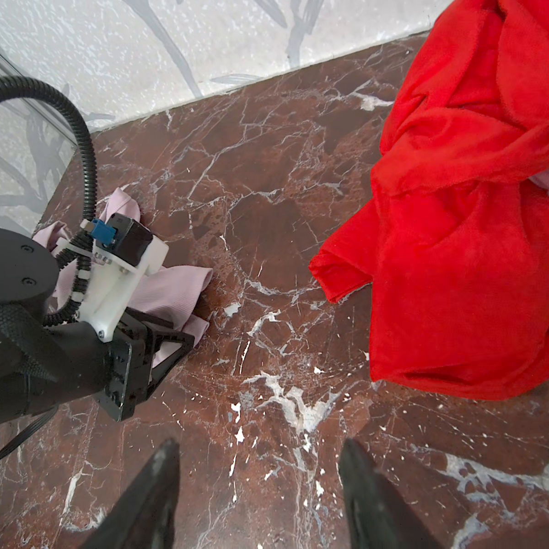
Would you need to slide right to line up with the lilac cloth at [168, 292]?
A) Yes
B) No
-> B
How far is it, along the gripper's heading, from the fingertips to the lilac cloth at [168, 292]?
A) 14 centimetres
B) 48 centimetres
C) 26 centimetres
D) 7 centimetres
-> C
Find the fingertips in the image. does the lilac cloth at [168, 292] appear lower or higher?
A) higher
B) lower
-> A
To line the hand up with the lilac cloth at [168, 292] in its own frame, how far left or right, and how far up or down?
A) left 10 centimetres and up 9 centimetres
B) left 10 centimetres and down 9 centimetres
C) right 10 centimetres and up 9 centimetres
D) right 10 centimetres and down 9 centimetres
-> B
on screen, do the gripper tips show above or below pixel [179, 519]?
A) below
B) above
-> B
